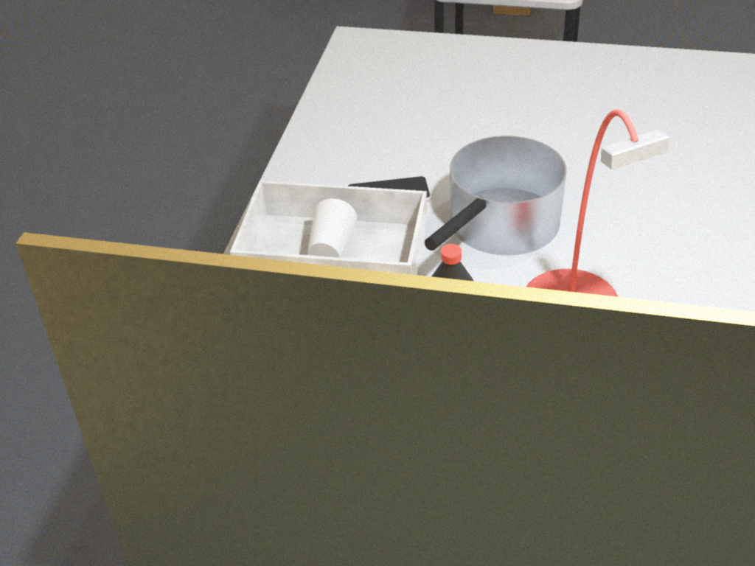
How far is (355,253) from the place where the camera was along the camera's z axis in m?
1.83

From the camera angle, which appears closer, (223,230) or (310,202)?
(310,202)

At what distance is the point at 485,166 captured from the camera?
6.299 ft

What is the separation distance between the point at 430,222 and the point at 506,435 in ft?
2.39

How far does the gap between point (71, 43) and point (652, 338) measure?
10.657 feet

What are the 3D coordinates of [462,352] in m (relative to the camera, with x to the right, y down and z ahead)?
(0.093, 0.076, 1.152)

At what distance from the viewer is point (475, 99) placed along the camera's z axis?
7.203 feet

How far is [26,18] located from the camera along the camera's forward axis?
402.8cm

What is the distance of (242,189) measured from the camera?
3141 mm

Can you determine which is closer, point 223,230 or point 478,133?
point 478,133

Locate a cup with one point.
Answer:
(331,228)

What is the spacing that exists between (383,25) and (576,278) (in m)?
2.35

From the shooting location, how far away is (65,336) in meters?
1.28

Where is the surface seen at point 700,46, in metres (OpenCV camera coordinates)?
(1.122, -0.823, 3.662)

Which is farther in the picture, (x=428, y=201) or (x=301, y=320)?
(x=428, y=201)

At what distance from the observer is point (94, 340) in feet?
4.17

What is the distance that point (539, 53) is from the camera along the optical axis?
232.8 cm

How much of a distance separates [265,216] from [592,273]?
59.6cm
